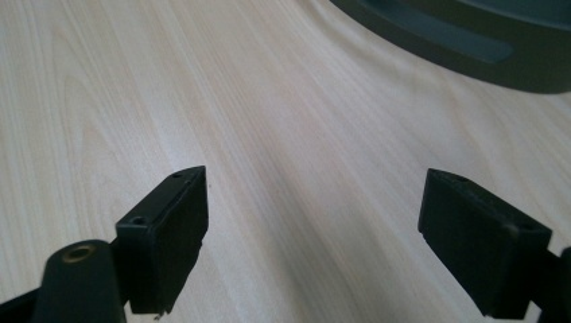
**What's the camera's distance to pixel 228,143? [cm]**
16.1 cm

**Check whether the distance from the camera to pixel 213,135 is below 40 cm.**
Yes

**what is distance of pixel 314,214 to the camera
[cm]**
14.4 cm

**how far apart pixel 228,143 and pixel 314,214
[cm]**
6.1 cm

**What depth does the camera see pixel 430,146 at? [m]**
0.147 m

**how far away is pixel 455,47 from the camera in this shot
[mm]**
149 mm

